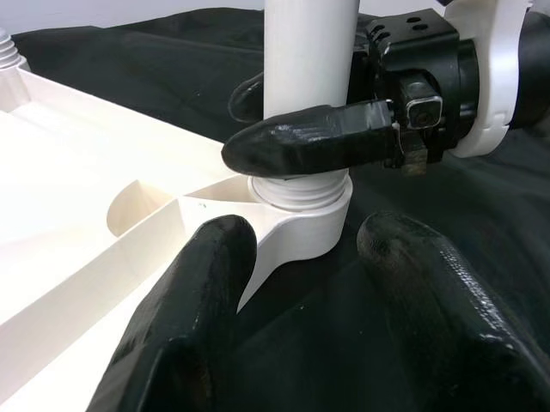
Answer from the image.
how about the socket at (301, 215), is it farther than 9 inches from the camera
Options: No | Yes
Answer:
No
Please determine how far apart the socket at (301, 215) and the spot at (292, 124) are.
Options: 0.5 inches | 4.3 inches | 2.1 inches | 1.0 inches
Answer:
2.1 inches
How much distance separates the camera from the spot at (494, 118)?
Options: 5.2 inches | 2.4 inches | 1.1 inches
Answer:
5.2 inches
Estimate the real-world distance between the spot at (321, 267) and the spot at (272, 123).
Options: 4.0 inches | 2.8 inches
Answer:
4.0 inches
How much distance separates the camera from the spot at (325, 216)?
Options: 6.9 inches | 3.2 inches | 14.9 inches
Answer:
6.9 inches
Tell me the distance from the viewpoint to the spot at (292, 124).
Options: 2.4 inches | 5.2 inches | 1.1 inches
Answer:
5.2 inches
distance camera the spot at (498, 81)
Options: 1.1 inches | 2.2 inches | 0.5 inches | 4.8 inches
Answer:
4.8 inches
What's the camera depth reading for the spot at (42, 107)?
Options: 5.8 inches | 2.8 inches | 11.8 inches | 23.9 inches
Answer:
11.8 inches
